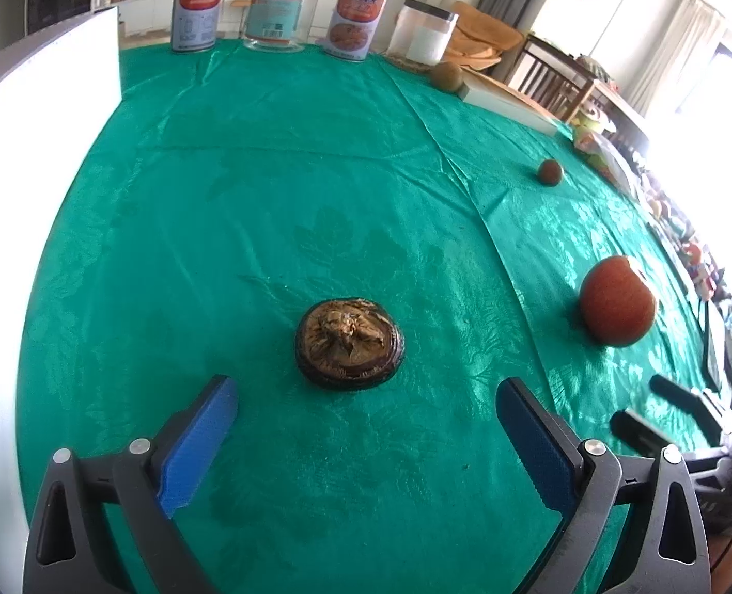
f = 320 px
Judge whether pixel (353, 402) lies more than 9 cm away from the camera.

Yes.

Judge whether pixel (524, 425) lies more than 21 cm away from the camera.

No.

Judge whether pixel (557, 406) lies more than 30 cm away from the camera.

No.

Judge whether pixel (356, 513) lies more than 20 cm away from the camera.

No.

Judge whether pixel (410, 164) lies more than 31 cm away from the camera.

No.

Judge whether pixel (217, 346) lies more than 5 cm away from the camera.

Yes.

